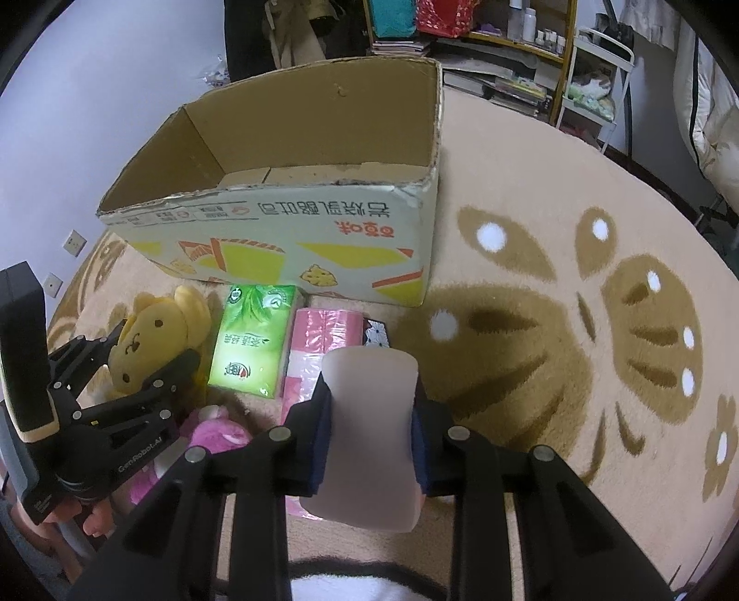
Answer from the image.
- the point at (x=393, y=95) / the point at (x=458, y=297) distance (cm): 16.2
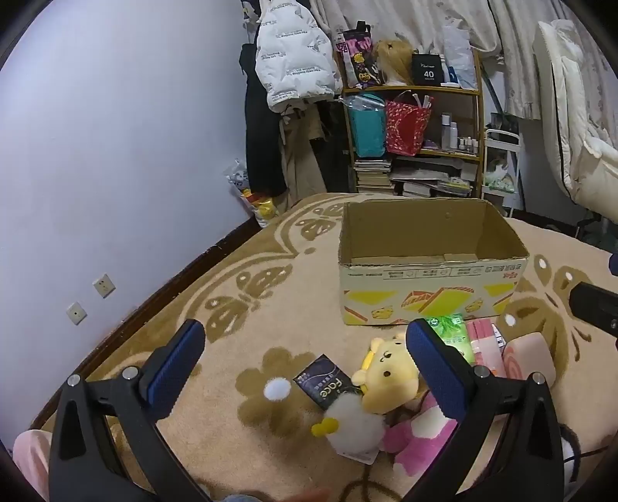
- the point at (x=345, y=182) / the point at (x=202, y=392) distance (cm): 124.2
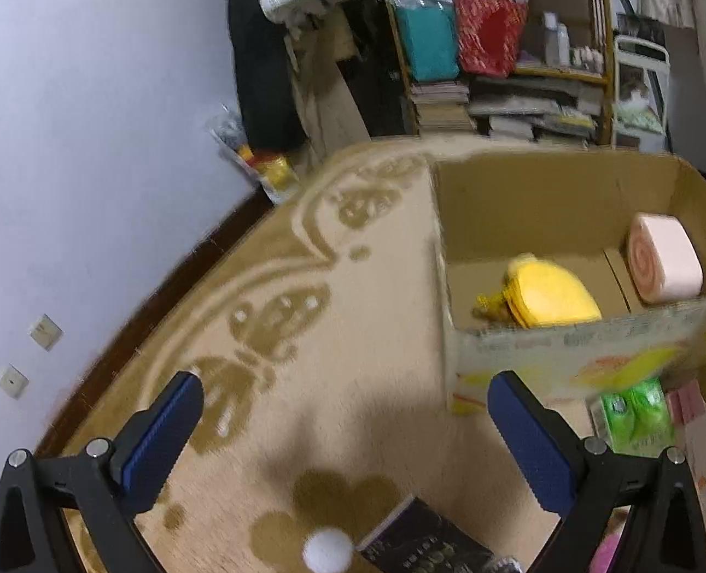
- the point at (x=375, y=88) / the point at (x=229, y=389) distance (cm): 111.5
